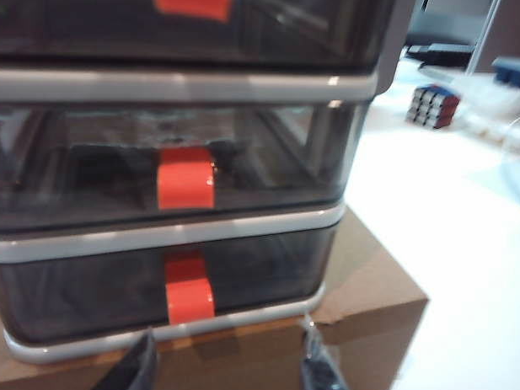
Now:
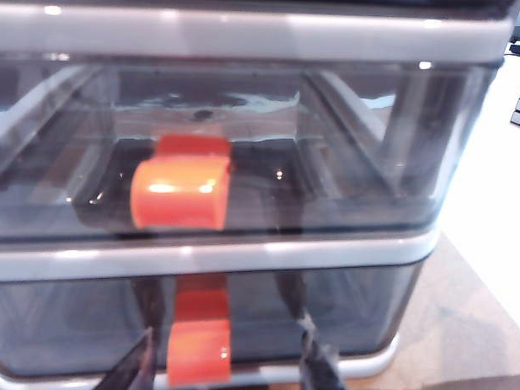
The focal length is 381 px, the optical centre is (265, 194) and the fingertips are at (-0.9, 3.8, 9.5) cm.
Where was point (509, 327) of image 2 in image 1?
[400, 273]
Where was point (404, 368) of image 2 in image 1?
[330, 306]
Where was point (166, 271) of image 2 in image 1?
[166, 243]
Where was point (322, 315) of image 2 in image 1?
[269, 273]
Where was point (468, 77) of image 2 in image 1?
[355, 108]
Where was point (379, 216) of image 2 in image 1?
[306, 196]
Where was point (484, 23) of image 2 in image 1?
[361, 77]
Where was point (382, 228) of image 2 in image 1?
[308, 204]
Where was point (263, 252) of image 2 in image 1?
[232, 225]
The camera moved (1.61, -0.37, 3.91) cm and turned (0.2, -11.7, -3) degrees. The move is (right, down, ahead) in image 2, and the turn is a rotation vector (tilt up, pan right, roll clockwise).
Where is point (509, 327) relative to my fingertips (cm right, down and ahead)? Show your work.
Same point in image 1: (400, 273)
Lens distortion: small
Without the rotation = (400, 273) rotated by (-0.2, 11.7, 3) degrees = (491, 292)
Shift in y = 292 - 327 = -35 px
Pixels from centre = 292 - 194 = 98 px
Depth = (focal length × move down - pixels from centre × move ahead) / shift = (381 × (-0.37) - 98 × 3.91) / (-35) = (-140.97 - 383.18) / (-35) = -524.15 / (-35) = 15.0 cm
Right of the camera = (x - centre x) × depth / focal length = (509 - 265) × 15.0 / 381 = 9.6 cm
Down from the camera = (y - centre y) × depth / focal length = (327 - 194) × 15.0 / 381 = 5.2 cm
Offset = (right, down, depth) - fingertips = (9.6, 5.2, 15.0) - (-0.9, 3.8, 9.5) = (10.5, 1.4, 5.5) cm
Would the fingertips close on that exact spot? no
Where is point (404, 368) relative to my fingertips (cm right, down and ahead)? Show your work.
Same point in image 1: (330, 306)
Lens distortion: small
Without the rotation = (330, 306) rotated by (-0.2, 11.7, 3) degrees = (408, 319)
Shift in y = 319 - 368 = -49 px
Pixels from centre = 319 - 194 = 125 px
Depth = (focal length × move down - pixels from centre × move ahead) / shift = (381 × (-0.37) - 125 × 3.91) / (-49) = (-140.97 - 488.75) / (-49) = -629.72 / (-49) = 12.9 cm
Right of the camera = (x - centre x) × depth / focal length = (404 - 265) × 12.9 / 381 = 4.7 cm
Down from the camera = (y - centre y) × depth / focal length = (368 - 194) × 12.9 / 381 = 5.9 cm
Offset = (right, down, depth) - fingertips = (4.7, 5.9, 12.9) - (-0.9, 3.8, 9.5) = (5.6, 2.1, 3.4) cm
Would the fingertips close on that exact spot? no
